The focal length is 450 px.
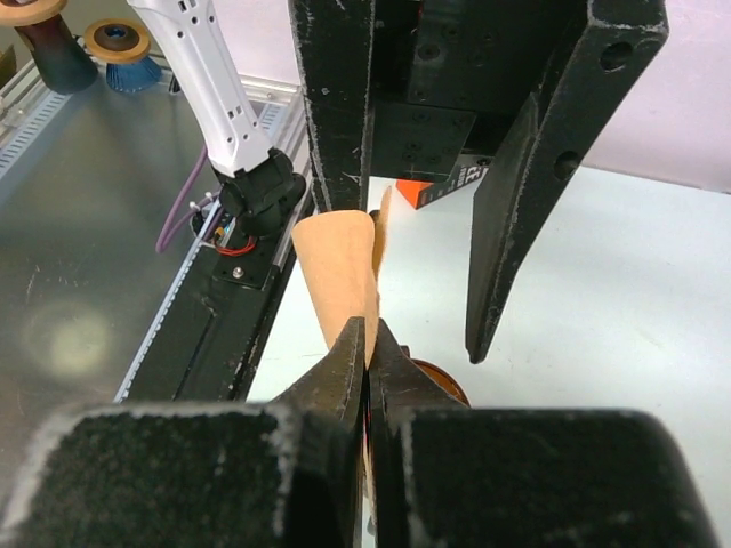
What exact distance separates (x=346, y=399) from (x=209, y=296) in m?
0.546

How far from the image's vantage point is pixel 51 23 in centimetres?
67.4

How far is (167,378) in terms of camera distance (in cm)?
53.0

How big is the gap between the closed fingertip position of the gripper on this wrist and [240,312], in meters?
0.460

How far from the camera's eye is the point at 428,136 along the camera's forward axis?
171 mm

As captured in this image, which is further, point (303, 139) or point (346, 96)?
point (303, 139)

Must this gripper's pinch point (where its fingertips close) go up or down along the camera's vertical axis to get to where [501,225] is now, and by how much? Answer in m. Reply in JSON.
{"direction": "up", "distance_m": 0.033}

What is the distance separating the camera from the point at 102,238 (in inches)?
24.80

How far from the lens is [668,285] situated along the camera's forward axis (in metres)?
0.626

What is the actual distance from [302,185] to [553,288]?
383 millimetres

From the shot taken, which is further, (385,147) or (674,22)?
(674,22)

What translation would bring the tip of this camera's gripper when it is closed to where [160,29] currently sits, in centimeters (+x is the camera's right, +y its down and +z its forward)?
(-18.5, -23.7, 24.3)

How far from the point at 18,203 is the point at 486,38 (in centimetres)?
76.3

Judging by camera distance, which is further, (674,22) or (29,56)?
(29,56)

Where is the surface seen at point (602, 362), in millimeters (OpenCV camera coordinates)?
(295, 109, 564)

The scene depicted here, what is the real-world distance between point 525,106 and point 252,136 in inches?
16.12

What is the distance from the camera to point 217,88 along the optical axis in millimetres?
441

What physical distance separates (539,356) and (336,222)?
49.3cm

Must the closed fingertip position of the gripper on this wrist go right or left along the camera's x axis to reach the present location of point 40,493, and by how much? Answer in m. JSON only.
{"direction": "left", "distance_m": 0.021}

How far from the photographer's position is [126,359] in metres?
0.542

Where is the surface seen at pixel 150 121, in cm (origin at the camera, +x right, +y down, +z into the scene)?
(-37.3, -26.3, 75.0)

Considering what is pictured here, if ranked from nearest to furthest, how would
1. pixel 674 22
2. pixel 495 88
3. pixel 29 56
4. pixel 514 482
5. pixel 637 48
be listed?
pixel 514 482 < pixel 637 48 < pixel 495 88 < pixel 674 22 < pixel 29 56

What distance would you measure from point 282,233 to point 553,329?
15.38 inches

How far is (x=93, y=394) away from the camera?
0.518 m

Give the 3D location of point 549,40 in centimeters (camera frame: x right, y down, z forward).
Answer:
(5.2, -6.8, 12.8)

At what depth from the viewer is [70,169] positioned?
69.1 centimetres

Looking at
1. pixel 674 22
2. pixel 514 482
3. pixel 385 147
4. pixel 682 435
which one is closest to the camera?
pixel 514 482
